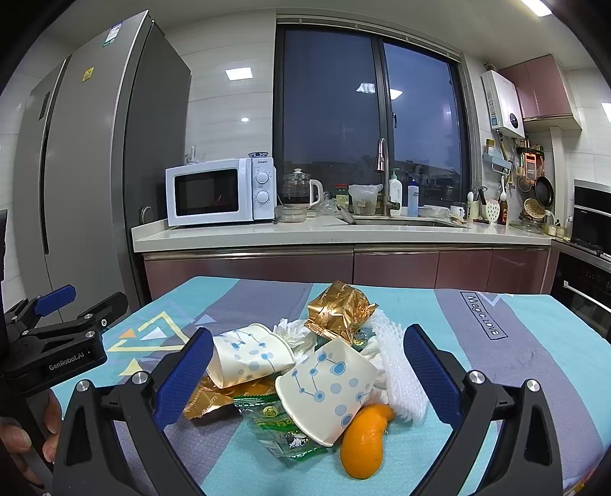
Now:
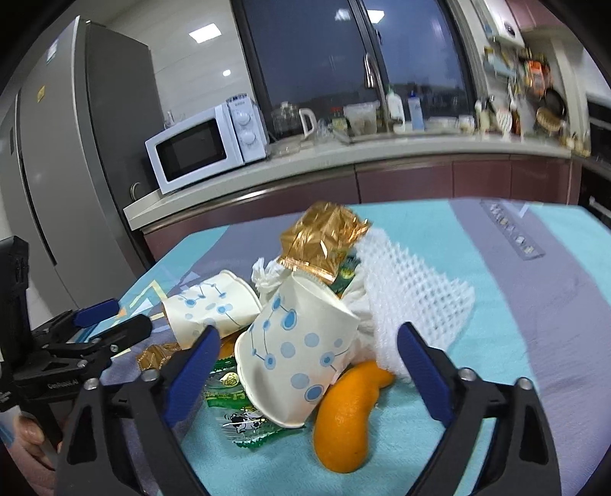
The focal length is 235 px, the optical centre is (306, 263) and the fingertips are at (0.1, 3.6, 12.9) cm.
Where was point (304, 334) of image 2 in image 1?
[349, 378]
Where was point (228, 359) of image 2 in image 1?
[265, 396]
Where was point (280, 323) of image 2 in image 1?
[328, 370]
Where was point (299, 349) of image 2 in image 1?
[344, 388]
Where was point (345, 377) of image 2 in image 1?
[364, 412]
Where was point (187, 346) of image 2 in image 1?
[230, 381]
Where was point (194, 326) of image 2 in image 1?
[240, 365]
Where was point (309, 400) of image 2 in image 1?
[343, 425]
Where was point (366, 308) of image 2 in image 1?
[379, 366]
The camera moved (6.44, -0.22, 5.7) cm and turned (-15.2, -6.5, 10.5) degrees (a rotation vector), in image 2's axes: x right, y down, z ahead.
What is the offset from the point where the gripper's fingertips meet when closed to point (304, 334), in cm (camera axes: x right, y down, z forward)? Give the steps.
Same point in image 1: (349, 378)
Lens distortion: too large to triangulate
Depth by eye ≈ 11.7 cm
Right of the camera = (x - centre x) × depth / focal length = (304 - 306) × 11.7 / 235 = -0.1 cm
Down from the camera = (y - centre y) × depth / focal length = (334 - 263) × 11.7 / 235 = 3.5 cm
From the fingertips = (right, down, depth) - fingertips = (-0.1, 3.5, 11.7) - (0.1, 3.6, 12.9) = (-0.2, -0.1, -1.2) cm
Between the fingers? yes
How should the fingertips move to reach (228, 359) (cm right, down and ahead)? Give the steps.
Same point in image 1: (265, 396)
Lens distortion: too large to triangulate
Depth by eye ≈ 16.2 cm
Right of the camera ≈ -6.0 cm
Down from the camera ≈ 7.4 cm
From the fingertips = (right, down, depth) - fingertips = (-6.0, 7.4, 16.2) - (0.1, 3.6, 12.9) = (-6.1, 3.8, 3.3) cm
Between the fingers? no
